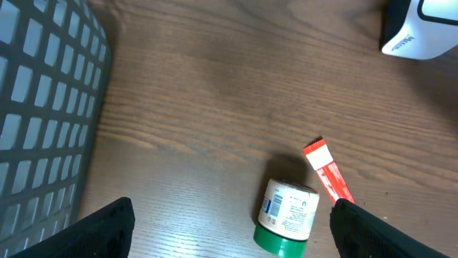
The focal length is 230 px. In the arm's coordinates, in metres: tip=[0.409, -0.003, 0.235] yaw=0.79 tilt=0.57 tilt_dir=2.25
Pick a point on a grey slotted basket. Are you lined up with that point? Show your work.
Grey slotted basket: pixel (56, 56)
Spot straight below the gripper: (218, 170)
Offset right in the picture: about -0.147 m
Offset up in the picture: about 0.108 m
Picture right, in the arm's axes = (cos(yaw), sin(yaw)) = (cos(0.79), sin(0.79)) = (0.704, 0.710)
Picture up, in the arm's axes = (-sin(yaw), cos(yaw)) = (-0.710, 0.704)
Move = offset right * picture right + offset up * picture up = -0.147 * (0.704, 0.710) + 0.108 * (-0.710, 0.704) = (-0.180, -0.028) m
Target = tip + move = (0.409, -0.003) + (-0.180, -0.028) = (0.229, -0.031) m
Length of the move = sqrt((-0.180)^2 + (-0.028)^2) = 0.182 m
Lined up (within 0.02 m)? 0.182 >= 0.02, so no
